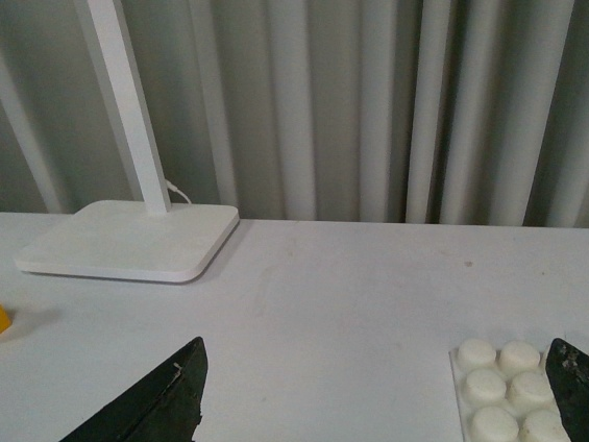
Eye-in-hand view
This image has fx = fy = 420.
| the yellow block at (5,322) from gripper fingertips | 39.6 centimeters. |
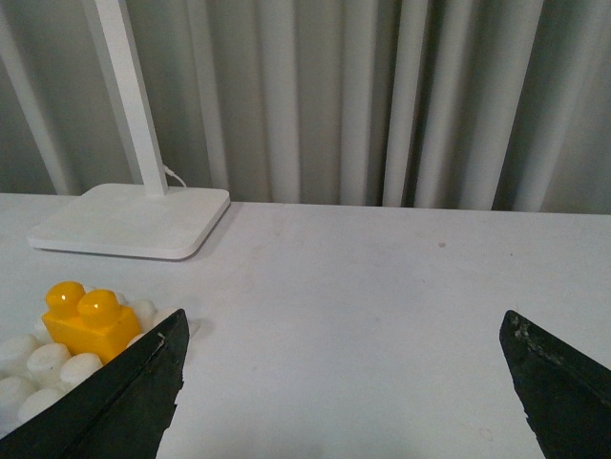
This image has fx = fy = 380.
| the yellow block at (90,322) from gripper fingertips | 22.8 centimeters. |
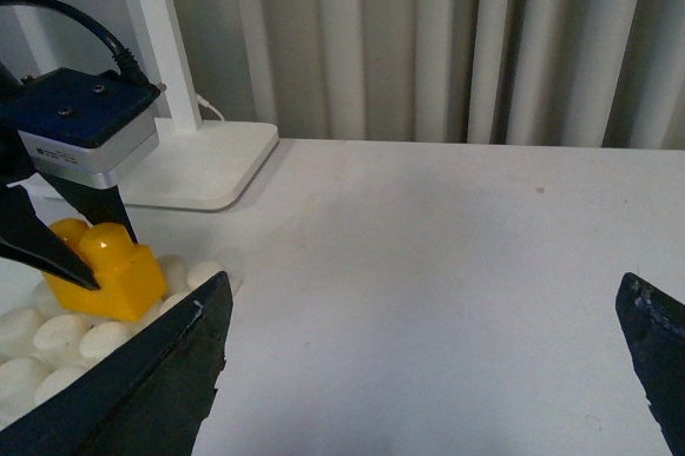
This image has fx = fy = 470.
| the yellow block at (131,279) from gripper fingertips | 22.2 centimeters. |
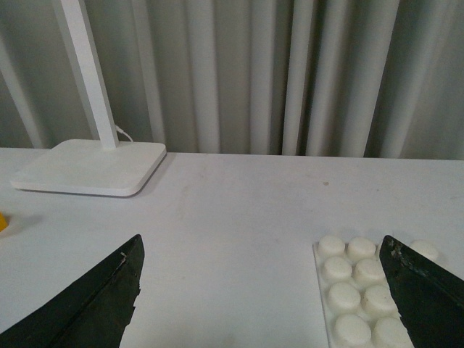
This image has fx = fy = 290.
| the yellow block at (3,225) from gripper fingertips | 39.6 centimeters. |
